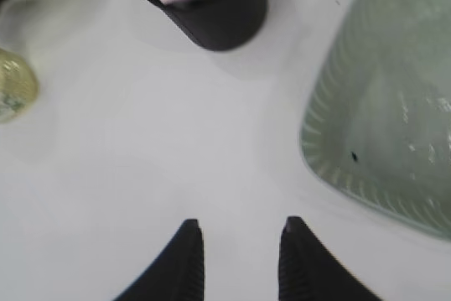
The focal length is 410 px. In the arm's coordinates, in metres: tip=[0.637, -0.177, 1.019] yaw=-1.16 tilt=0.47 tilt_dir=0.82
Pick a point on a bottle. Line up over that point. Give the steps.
Bottle: at (4, 84)
Where the gripper would land: (285, 173)
Offset right in the image ≈ -0.236 m
Offset up in the image ≈ 0.076 m
Image right, in the arm's axes = (cos(yaw), sin(yaw)) = (cos(-1.16), sin(-1.16)) = (0.399, -0.917)
Image up, in the arm's axes = (-sin(yaw), cos(yaw)) = (0.917, 0.399)
Move = offset right × image right + offset up × image up = -0.236 × (0.399, -0.917) + 0.076 × (0.917, 0.399) = (-0.024, 0.247) m
Goal = tip + move = (0.637, -0.177) + (-0.024, 0.247) = (0.613, 0.070) m
Length of the move = √((-0.024)² + 0.247²) = 0.248 m
Lined up already (within 0.02 m)? 0.248 ≥ 0.02, so no
